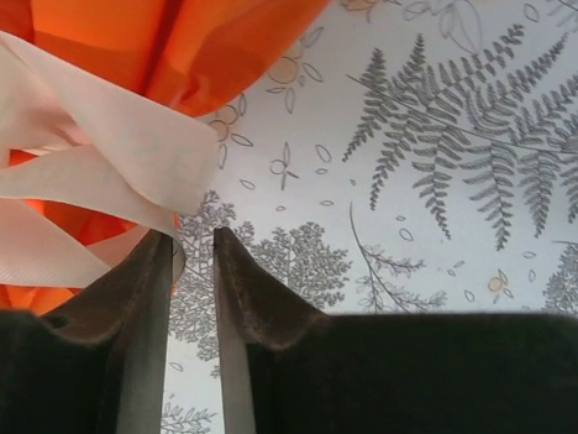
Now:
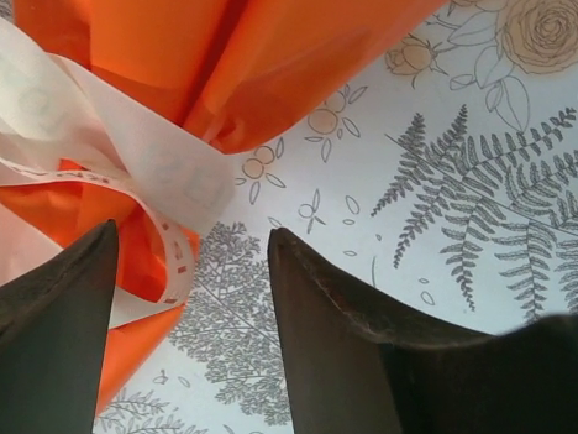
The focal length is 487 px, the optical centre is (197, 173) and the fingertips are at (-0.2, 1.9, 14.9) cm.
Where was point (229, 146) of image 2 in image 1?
[196, 109]
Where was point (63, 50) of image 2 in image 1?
out of view
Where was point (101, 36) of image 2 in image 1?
out of view
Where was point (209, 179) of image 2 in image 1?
[191, 155]
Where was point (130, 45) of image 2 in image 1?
[78, 0]
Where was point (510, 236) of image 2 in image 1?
[476, 160]
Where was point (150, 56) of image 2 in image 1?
[102, 15]
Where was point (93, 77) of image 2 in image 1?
[39, 51]
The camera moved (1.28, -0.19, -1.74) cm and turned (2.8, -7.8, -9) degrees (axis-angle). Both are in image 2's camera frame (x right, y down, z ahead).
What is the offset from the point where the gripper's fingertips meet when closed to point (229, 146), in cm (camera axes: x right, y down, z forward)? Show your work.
Same point in image 1: (196, 109)
Lens distortion: small
With the camera's turn undone = (196, 109) rotated by (-2.8, 7.8, 9) degrees = (271, 138)
Disparity in x = 271 - 229 = 42 px
Pixels from centre = 271 - 197 = 74 px
Depth = (focal length * move right - pixels from centre * move ahead) / disparity = (487 * 1.28 - 74 * (-1.74)) / 42 = (623.36 - (-128.76)) / 42 = 752.12 / 42 = 17.9 cm
Right of the camera = (x - centre x) * depth / focal length = (229 - 197) * 17.9 / 487 = 1.2 cm
Down from the camera = (y - centre y) * depth / focal length = (146 - 173) * 17.9 / 487 = -1.0 cm
From the fingertips = (right, down, depth) - fingertips = (1.2, -1.0, 17.9) - (-0.2, 1.9, 14.9) = (1.4, -2.9, 3.0) cm
Between the fingers? no
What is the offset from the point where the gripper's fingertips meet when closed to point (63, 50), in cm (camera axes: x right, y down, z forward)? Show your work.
Same point in image 1: out of view, so can't triangulate
Estimated depth ~ 15.6 cm
Right of the camera = (x - centre x) * depth / focal length = (63 - 197) * 15.6 / 487 = -4.3 cm
Down from the camera = (y - centre y) * depth / focal length = (50 - 173) * 15.6 / 487 = -3.9 cm
From the fingertips = (right, down, depth) - fingertips = (-4.3, -3.9, 15.6) - (-0.2, 1.9, 14.9) = (-4.1, -5.8, 0.7) cm
Between the fingers? no
